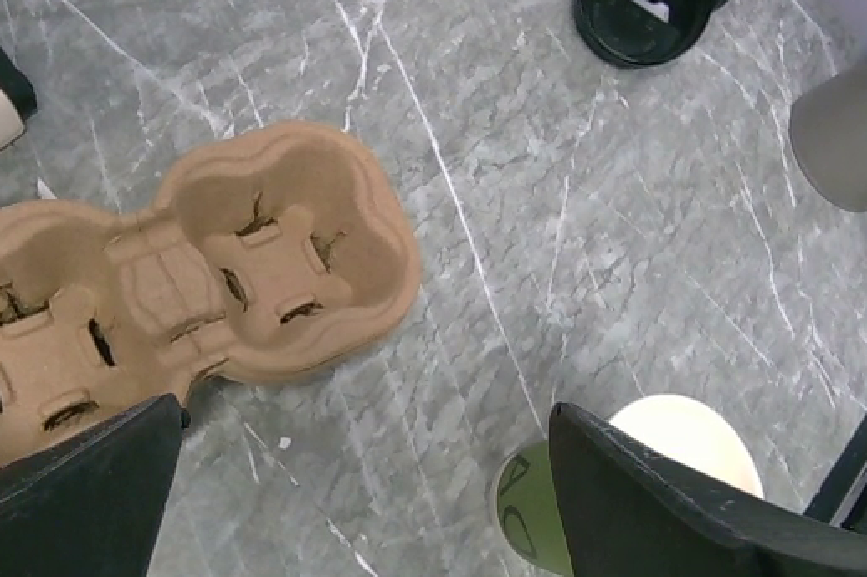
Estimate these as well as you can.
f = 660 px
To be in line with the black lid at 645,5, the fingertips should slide 7.0 in right.
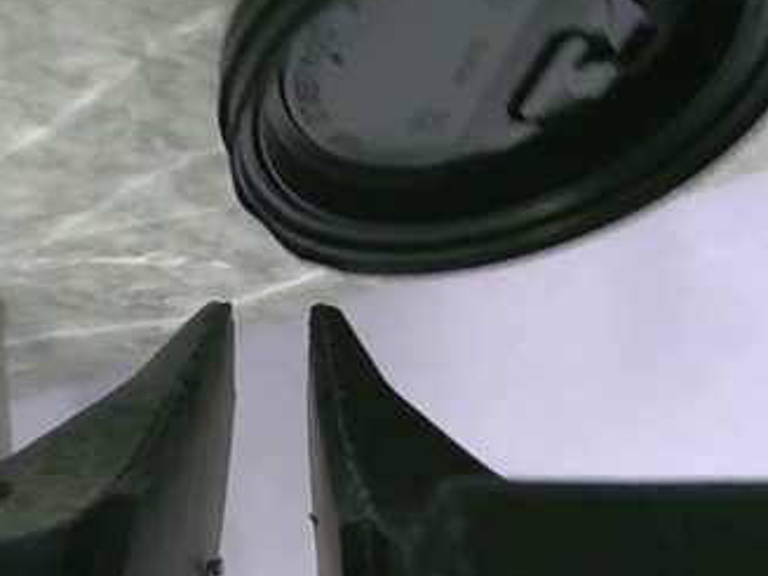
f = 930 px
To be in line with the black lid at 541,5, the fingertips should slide 1.7 in right.
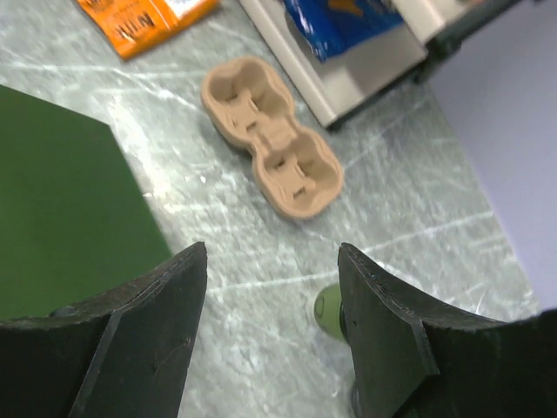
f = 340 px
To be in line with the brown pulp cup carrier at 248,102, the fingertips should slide 1.8 in left.
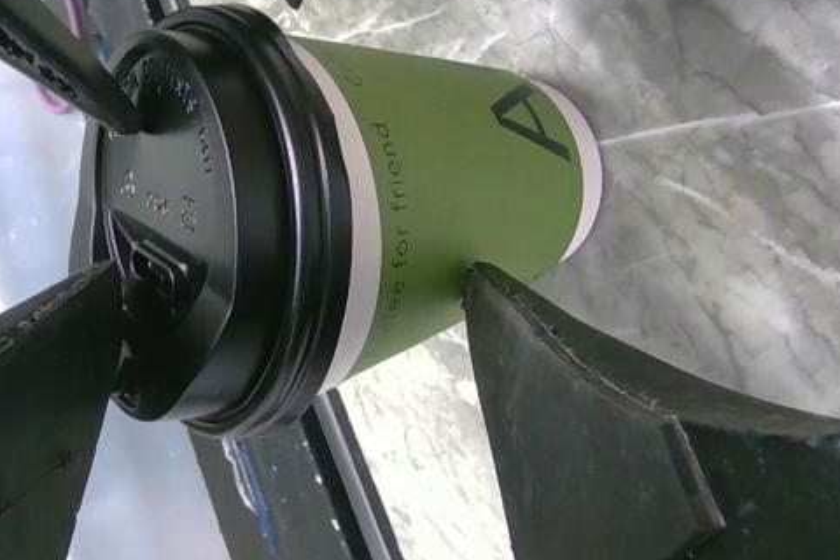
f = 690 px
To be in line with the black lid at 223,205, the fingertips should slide 0.4 in left.
